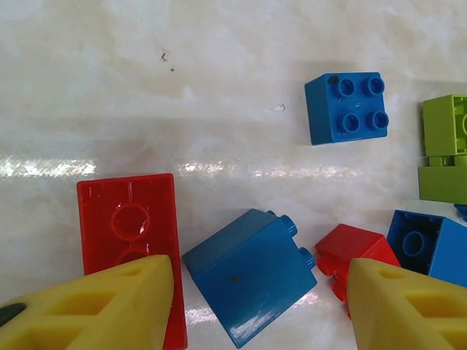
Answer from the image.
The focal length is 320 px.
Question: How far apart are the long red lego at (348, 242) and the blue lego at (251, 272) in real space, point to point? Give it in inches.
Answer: 2 inches

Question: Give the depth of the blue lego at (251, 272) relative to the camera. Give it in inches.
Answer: 5 inches

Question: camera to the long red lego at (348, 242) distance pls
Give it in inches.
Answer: 6 inches

